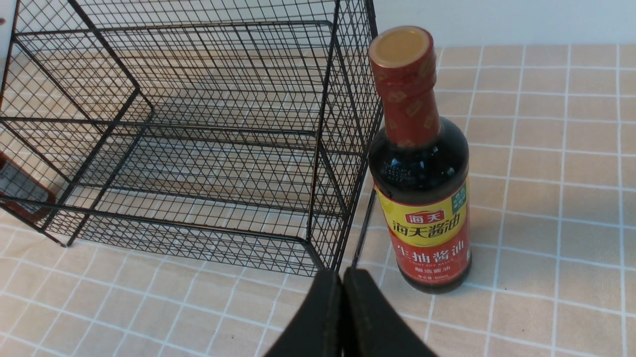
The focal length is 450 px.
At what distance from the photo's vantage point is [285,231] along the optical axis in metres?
0.486

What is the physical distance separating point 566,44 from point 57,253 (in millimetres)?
673

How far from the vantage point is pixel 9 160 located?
1.697 ft

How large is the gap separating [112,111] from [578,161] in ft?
2.093

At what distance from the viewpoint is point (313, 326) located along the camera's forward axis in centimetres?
8.6

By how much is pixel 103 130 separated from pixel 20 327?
0.290 meters

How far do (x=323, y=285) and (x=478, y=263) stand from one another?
0.335m

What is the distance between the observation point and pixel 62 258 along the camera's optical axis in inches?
22.39

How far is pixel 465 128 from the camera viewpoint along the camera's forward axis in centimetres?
49.9

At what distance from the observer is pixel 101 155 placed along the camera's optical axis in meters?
0.640

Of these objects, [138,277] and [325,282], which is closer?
[325,282]

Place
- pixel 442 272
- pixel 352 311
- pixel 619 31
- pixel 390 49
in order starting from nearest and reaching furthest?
pixel 352 311, pixel 390 49, pixel 442 272, pixel 619 31

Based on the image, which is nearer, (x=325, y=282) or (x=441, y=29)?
(x=325, y=282)

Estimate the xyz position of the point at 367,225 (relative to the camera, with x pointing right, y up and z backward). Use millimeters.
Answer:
(41, -40, -460)

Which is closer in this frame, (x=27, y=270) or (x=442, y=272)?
(x=442, y=272)

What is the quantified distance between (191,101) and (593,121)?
512mm

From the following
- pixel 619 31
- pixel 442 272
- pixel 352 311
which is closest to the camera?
pixel 352 311

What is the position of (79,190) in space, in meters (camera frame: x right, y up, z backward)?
(-0.332, -0.005, -0.606)

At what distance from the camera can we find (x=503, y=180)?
0.448 m

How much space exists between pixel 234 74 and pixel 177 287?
1.109 ft

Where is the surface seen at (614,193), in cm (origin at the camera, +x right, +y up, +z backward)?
(25.9, -0.6, -40.9)

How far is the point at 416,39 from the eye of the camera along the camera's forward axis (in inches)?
8.72

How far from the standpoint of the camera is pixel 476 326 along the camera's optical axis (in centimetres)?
37.5
